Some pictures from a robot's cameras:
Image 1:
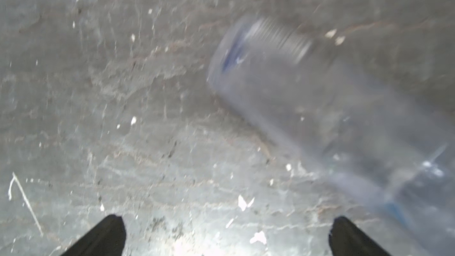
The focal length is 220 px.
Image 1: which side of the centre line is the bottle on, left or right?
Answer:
right
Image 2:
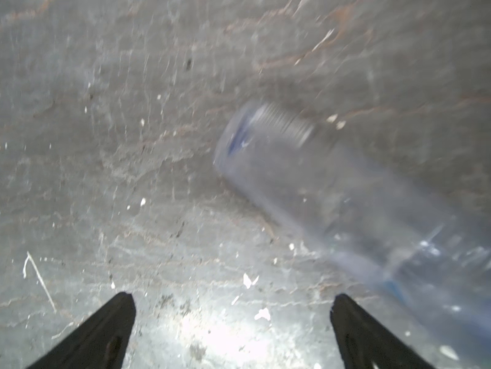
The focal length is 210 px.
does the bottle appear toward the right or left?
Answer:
right
